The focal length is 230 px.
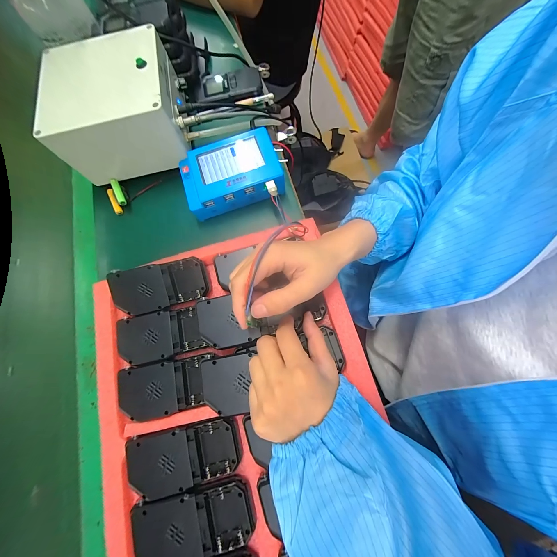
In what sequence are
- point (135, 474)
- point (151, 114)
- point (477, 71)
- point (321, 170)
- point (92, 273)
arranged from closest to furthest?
1. point (477, 71)
2. point (135, 474)
3. point (151, 114)
4. point (92, 273)
5. point (321, 170)

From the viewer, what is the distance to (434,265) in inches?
9.76

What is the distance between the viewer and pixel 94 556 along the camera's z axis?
0.821ft

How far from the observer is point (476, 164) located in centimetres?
21.1

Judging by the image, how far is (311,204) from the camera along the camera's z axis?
2.408ft

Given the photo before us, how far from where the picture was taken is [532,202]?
0.169 m

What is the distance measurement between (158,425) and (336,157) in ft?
2.913

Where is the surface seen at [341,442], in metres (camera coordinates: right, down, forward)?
(0.048, 0.126, 0.180)

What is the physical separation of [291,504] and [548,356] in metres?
0.223

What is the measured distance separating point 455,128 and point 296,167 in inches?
22.99

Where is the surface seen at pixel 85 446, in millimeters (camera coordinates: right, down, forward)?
(-232, 202, 281)

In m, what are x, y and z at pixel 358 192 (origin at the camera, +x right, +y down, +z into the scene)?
(0.258, -0.278, 0.758)

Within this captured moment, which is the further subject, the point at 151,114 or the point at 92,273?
the point at 92,273

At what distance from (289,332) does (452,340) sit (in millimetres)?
192

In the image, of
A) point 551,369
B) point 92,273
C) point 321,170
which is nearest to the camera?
point 551,369

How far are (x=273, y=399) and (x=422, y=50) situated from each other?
800 mm

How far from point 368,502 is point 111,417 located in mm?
270

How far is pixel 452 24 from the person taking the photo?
47.6 cm

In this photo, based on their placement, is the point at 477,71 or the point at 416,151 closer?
the point at 477,71

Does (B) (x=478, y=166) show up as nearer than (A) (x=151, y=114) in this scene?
Yes

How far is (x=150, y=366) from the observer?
0.270 metres

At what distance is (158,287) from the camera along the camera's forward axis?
291 mm

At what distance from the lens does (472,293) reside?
0.212 m
